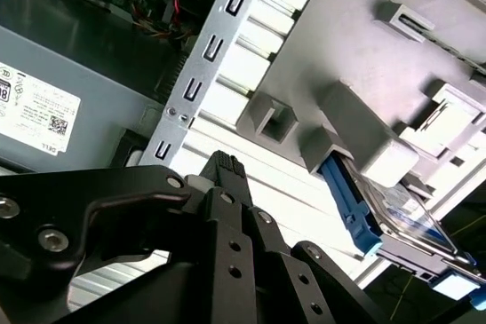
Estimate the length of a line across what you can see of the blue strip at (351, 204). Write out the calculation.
Real span: about 1.9 cm
Opposite edges: (338, 212), (360, 200)
Span in pixels = sqrt((360 - 338)^2 + (212 - 200)^2) = 25 px
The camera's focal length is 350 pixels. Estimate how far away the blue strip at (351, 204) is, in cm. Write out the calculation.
Distance from the camera = focal length * real span / span in pixels = 350 * 1.9 / 25 = 26.6 cm
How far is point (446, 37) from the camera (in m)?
0.304
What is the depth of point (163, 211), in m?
0.109
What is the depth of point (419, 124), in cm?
34.6
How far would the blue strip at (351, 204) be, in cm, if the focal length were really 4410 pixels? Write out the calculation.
Distance from the camera = focal length * real span / span in pixels = 4410 * 1.9 / 25 = 335.2 cm
